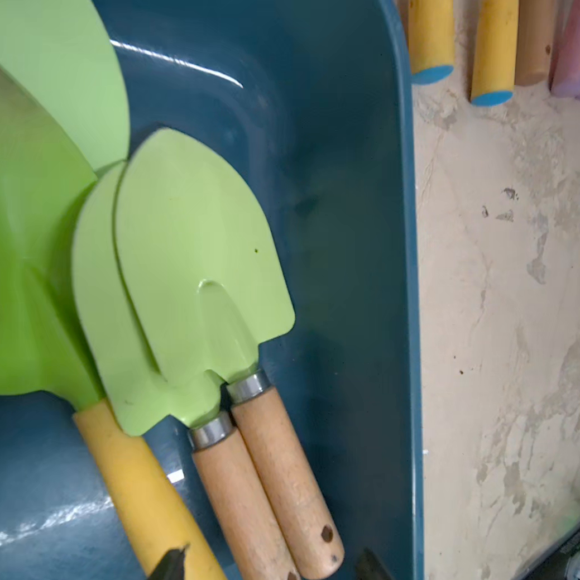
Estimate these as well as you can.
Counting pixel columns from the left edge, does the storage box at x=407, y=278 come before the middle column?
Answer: No.
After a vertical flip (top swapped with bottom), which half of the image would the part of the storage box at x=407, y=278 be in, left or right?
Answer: Right.
